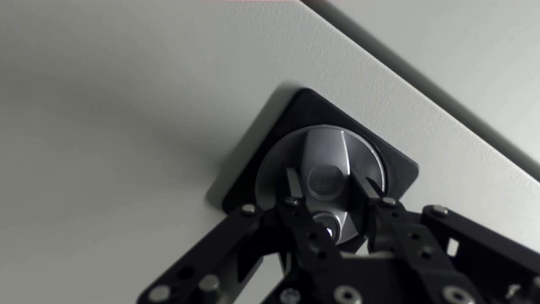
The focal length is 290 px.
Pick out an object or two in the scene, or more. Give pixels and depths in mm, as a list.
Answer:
- silver knob (324, 156): 152 mm
- black plate (312, 107): 148 mm

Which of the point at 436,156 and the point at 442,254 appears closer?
the point at 442,254

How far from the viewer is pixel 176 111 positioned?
15.0 cm

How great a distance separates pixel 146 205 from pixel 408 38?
165mm

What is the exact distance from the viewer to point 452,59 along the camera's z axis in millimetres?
148

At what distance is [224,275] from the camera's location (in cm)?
9.4

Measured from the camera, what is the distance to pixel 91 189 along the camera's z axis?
0.159m

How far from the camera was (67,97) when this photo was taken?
145mm

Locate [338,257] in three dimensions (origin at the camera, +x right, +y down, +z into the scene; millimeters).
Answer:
(21, 31, 84)

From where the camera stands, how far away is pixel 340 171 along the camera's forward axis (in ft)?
0.503

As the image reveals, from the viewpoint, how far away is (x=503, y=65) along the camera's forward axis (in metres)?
0.150

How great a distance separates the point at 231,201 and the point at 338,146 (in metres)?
0.065

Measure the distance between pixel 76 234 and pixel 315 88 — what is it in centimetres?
15.7

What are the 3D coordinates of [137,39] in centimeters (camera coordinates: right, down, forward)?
(-6.2, -5.4, 14.0)

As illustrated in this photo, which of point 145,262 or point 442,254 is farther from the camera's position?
point 145,262

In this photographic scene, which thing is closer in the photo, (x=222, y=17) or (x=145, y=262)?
(x=222, y=17)

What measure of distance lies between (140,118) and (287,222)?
0.096 meters

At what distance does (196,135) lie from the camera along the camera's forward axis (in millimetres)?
153
